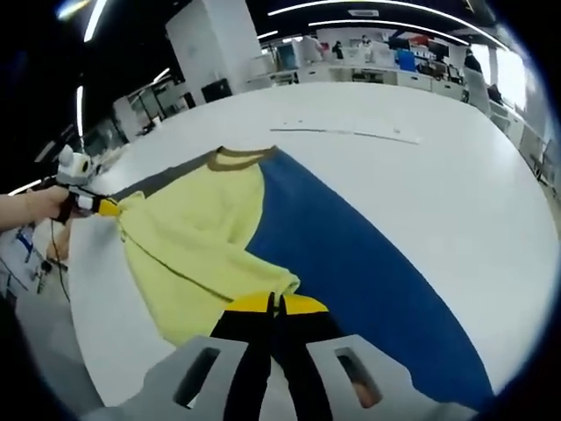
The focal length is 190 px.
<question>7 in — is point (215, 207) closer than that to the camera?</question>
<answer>No</answer>
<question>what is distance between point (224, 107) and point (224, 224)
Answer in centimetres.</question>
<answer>74.9 cm</answer>
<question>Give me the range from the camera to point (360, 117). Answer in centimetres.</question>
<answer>32.6 cm</answer>
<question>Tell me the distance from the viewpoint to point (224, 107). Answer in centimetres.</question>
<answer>72.8 cm</answer>
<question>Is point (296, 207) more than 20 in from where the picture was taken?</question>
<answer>No</answer>
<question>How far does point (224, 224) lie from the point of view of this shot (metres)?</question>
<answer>0.191 m</answer>
